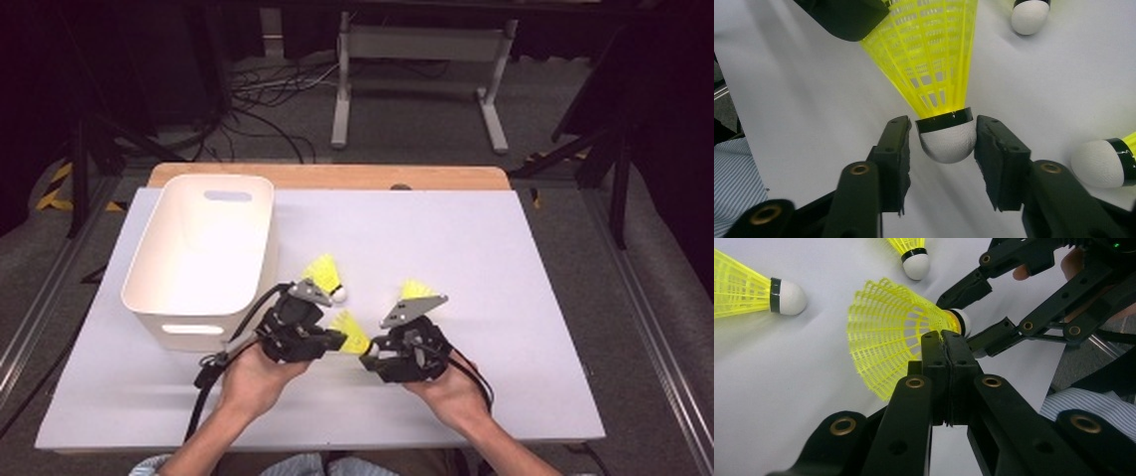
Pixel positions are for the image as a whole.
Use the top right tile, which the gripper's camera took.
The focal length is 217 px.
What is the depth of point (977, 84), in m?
0.167
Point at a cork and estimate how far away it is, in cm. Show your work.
Position in the image: (948, 144)
Edge pixels: (925, 151), (976, 138)
Size in pixels = √((976 − 925)² + (151 − 138)²) = 53 px
Physical size ≈ 2.0 cm
Distance = focal length × physical size / size in pixels = 217 × 2.0 / 53 = 8.2 cm
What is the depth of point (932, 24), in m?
0.073
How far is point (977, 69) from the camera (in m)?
0.172
